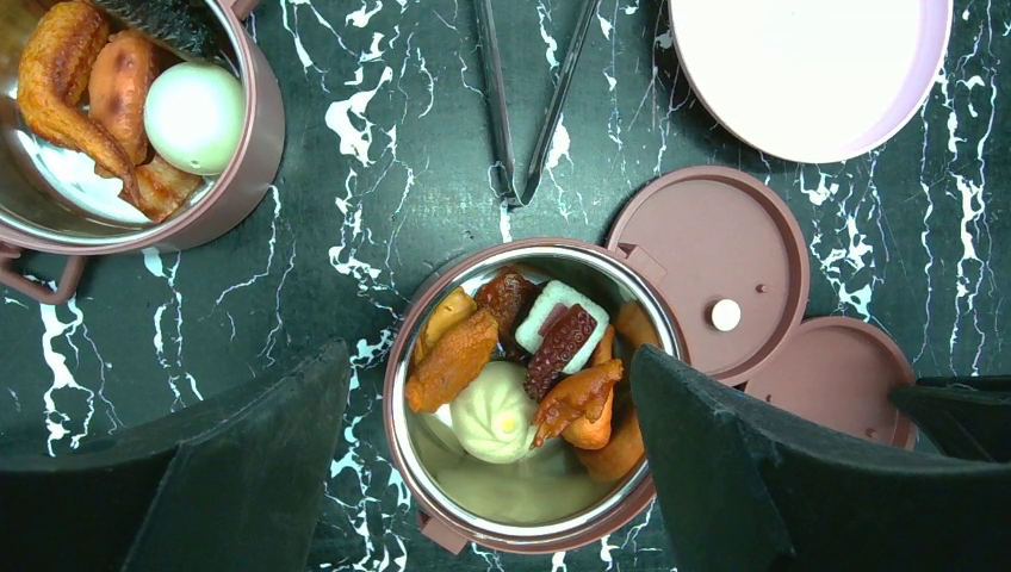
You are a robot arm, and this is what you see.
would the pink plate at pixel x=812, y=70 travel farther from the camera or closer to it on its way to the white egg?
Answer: closer
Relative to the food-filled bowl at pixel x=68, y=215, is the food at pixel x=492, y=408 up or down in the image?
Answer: down
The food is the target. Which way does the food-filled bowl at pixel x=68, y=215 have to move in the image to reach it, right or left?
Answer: right
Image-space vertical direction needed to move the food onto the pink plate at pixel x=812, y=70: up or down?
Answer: up
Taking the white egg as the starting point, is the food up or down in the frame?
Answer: down
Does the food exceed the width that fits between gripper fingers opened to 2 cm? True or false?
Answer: True
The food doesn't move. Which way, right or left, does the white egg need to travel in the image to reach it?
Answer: right
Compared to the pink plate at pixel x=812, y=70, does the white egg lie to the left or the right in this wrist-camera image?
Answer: left
